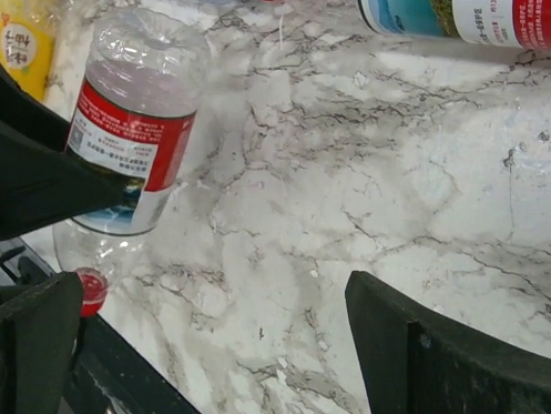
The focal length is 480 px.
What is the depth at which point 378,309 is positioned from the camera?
0.120m

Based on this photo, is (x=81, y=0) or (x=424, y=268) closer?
(x=424, y=268)

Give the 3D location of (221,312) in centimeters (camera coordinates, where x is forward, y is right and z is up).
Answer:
(37.3, -4.3, -8.3)

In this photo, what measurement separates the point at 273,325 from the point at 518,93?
0.670ft

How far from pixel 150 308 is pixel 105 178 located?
0.204 m

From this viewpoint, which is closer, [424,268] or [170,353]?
[424,268]

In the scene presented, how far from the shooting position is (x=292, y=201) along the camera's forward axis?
0.330m

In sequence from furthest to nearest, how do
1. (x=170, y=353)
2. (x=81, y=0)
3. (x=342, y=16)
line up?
(x=81, y=0) > (x=170, y=353) > (x=342, y=16)

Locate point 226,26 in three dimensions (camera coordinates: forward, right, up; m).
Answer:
(0.380, -0.039, 0.142)

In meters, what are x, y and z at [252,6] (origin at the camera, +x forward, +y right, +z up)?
(0.362, -0.018, 0.150)

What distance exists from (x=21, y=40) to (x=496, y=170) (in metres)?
0.553

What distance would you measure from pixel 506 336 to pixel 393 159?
0.357 ft

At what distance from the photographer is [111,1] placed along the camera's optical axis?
0.505m

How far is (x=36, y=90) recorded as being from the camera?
60.1 centimetres

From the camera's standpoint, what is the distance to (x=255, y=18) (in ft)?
1.178

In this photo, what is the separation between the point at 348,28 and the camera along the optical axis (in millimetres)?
306

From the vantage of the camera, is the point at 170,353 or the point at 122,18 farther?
the point at 170,353

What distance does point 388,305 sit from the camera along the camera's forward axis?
0.113 metres

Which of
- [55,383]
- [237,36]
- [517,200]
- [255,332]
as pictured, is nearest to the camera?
[55,383]

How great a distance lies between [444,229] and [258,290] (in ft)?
0.462

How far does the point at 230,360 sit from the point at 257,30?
0.248 m

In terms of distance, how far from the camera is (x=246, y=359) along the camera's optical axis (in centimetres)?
35.2

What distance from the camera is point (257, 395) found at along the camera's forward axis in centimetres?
34.3
